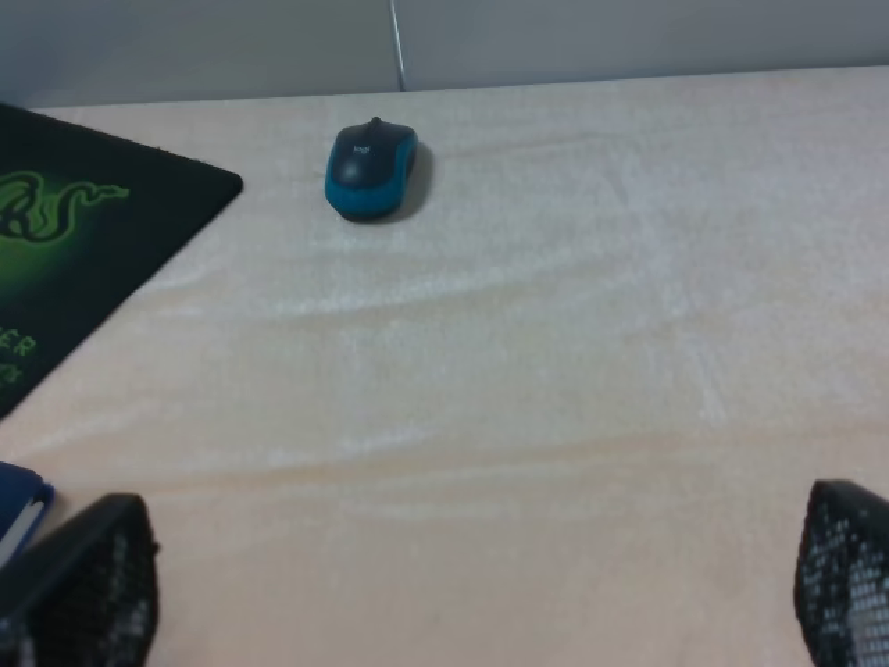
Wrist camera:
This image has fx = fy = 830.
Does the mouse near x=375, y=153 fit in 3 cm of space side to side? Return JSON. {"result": false}
